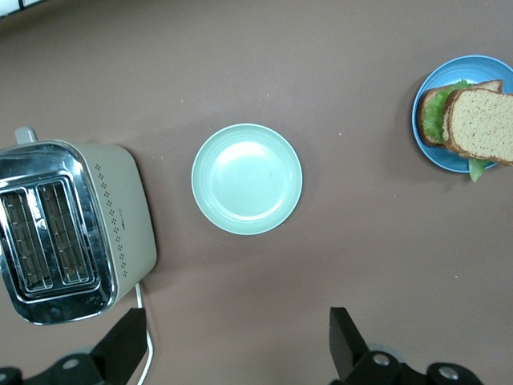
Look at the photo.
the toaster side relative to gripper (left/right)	left
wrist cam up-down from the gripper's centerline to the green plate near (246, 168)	7.7 centimeters up
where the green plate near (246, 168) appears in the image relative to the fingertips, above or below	above
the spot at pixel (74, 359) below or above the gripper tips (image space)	below
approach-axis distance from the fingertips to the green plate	41.5 centimeters
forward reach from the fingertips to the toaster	26.5 centimeters
